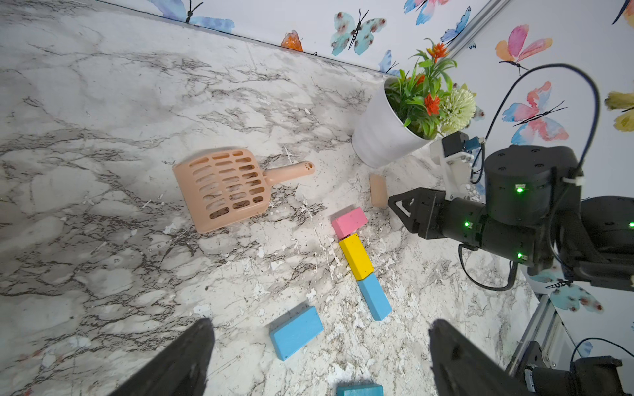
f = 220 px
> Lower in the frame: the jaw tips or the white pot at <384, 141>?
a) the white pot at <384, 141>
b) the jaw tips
b)
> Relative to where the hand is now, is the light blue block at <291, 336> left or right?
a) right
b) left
b)
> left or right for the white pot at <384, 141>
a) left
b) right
b)
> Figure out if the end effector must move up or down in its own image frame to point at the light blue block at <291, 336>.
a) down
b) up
a)
